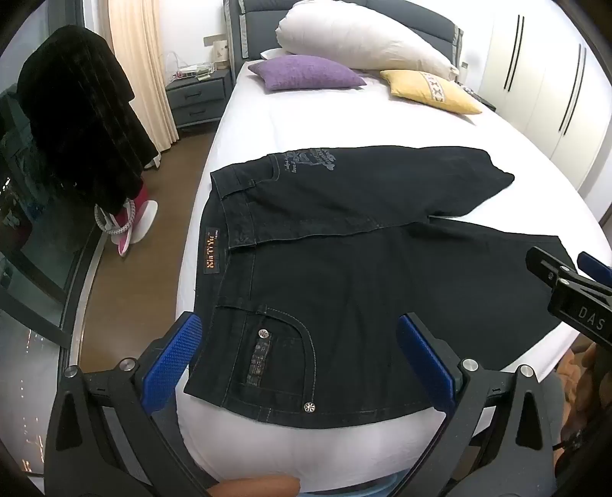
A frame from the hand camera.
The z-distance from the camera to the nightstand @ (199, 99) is 136 cm.
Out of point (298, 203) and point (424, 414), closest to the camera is point (424, 414).
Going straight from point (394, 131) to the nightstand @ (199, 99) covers 151 cm.
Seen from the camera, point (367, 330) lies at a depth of 24 cm.
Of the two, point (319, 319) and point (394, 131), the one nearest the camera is point (319, 319).
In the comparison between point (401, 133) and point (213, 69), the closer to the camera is point (401, 133).
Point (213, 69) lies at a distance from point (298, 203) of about 179 cm.
